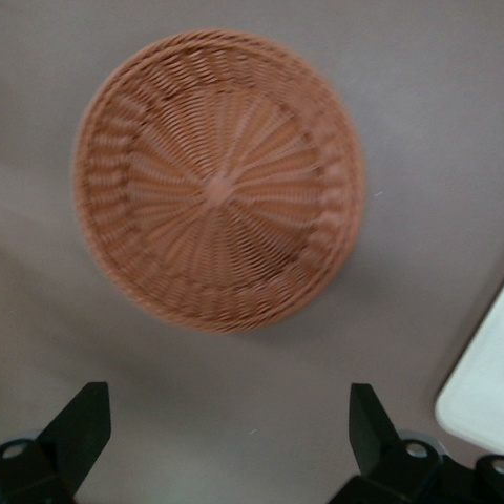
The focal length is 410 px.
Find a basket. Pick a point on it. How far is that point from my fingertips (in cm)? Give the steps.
Where the fingertips would meet: at (233, 388), depth ~ 16.3 cm
Basket: at (219, 163), depth ~ 43.5 cm
Forward = object depth - fingertip depth = 43.5 - 16.3 = 27.2 cm
Right of the fingertips ~ -3.4 cm
Down from the fingertips ~ -15.3 cm
Straight-line distance = sqrt(forward**2 + right**2 + down**2) = sqrt(27.2**2 + (-3.4)**2 + (-15.3)**2) = 31.4 cm
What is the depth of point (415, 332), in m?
0.451
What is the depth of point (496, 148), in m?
0.398
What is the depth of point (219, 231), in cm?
44.9
